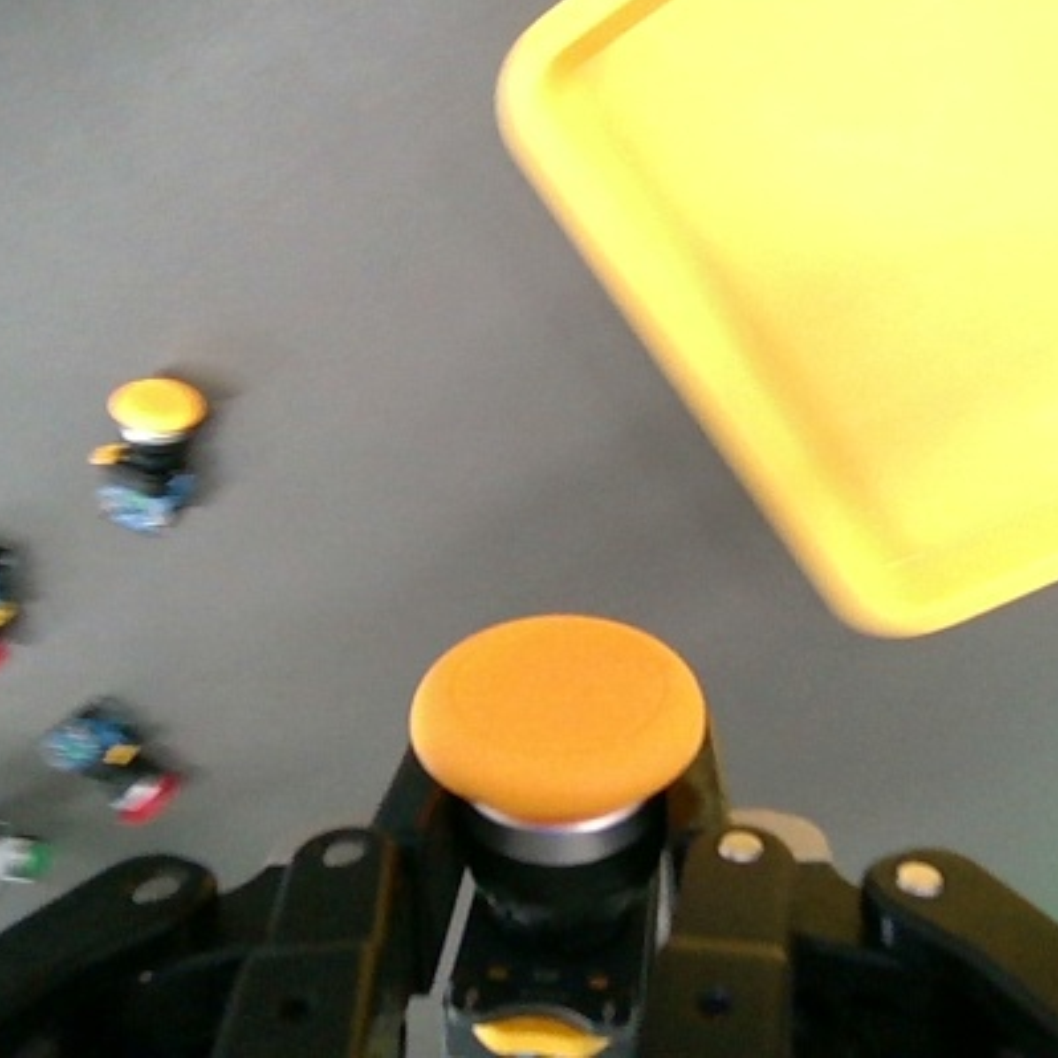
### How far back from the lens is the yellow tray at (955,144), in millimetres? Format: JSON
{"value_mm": 416}

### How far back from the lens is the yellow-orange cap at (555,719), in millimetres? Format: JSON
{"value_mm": 131}

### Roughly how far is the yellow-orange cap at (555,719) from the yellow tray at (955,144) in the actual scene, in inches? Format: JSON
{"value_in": 14}

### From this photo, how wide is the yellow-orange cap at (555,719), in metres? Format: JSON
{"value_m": 0.04}

